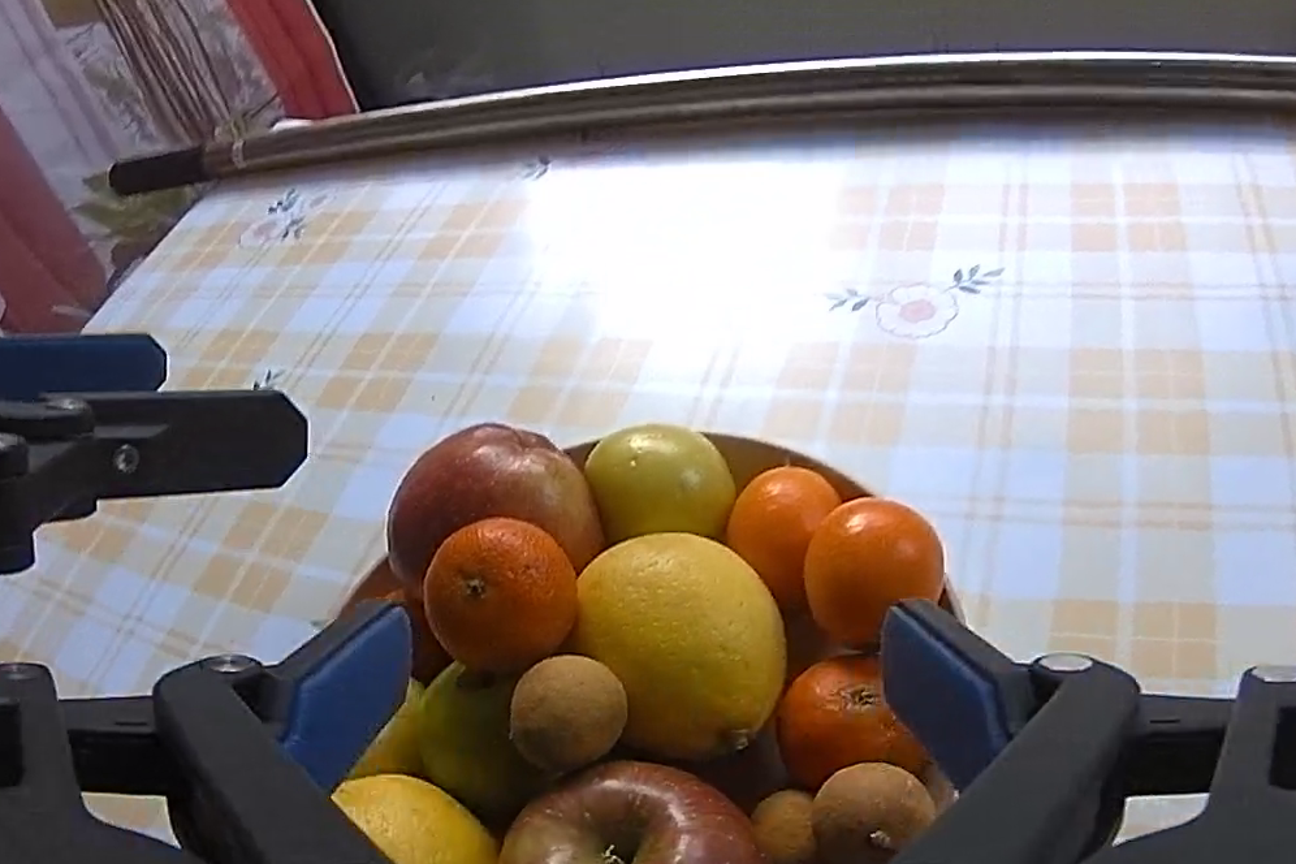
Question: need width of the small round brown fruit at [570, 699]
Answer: 1.0 in.

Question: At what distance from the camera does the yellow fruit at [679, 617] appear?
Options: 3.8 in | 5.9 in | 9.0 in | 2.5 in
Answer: 9.0 in

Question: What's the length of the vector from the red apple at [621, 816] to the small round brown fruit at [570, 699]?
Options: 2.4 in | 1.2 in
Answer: 1.2 in

